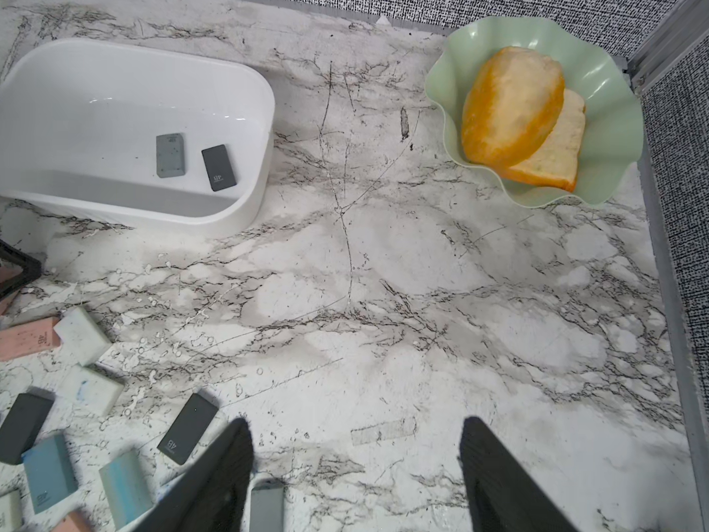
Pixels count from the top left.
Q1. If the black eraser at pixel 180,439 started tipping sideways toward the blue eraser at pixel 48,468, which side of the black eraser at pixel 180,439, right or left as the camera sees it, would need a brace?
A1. left

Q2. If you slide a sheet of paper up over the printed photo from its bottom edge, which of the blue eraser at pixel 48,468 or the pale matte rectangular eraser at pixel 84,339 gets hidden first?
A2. the blue eraser

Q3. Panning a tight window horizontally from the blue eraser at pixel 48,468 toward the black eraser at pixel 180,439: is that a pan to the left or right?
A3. right

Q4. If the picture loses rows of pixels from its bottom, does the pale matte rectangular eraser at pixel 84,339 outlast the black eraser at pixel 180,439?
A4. yes

